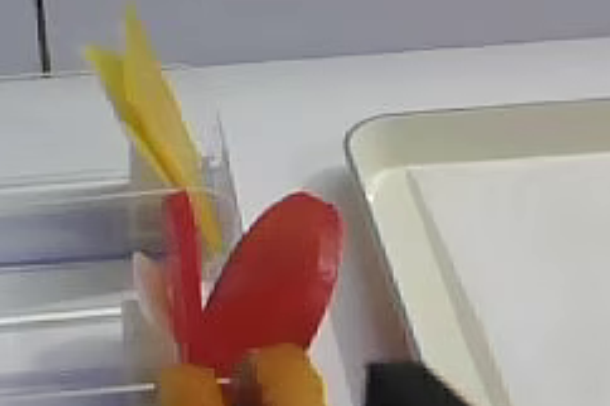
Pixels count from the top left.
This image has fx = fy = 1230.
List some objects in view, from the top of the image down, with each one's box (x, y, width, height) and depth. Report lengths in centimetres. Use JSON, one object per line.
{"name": "yellow plastic object", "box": [83, 5, 139, 250], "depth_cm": 51.2}
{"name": "red plastic object", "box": [192, 192, 151, 184], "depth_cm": 43.5}
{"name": "red plastic object", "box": [164, 192, 40, 171], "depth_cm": 42.1}

